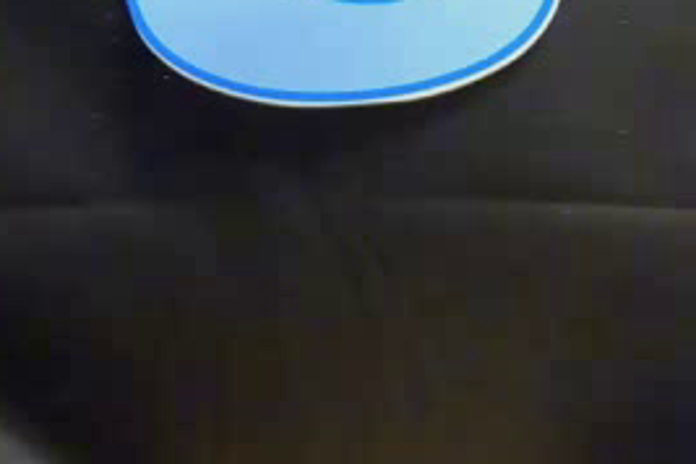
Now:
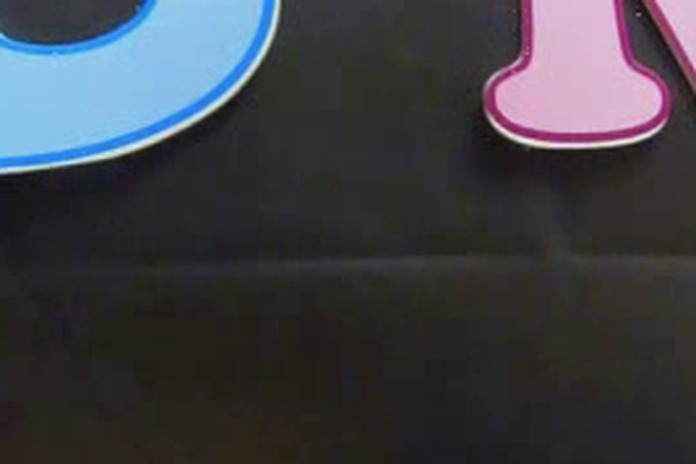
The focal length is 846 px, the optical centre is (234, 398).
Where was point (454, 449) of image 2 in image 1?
[691, 388]
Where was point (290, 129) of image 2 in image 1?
[562, 87]
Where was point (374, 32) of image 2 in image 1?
[641, 7]
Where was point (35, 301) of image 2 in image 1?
[327, 230]
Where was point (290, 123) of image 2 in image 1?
[562, 83]
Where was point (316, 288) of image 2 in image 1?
[588, 232]
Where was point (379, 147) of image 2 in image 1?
[646, 109]
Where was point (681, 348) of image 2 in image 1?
out of view
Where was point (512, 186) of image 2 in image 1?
out of view
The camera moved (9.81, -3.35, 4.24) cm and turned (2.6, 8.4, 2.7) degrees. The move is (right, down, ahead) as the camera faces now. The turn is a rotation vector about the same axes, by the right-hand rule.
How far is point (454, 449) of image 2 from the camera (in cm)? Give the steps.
Same point in image 1: (691, 388)
Lens distortion: too large to triangulate
Estimated depth: about 53.2 cm
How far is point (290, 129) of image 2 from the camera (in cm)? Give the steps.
Same point in image 1: (562, 87)
Lens distortion: too large to triangulate
Estimated depth: about 45.7 cm
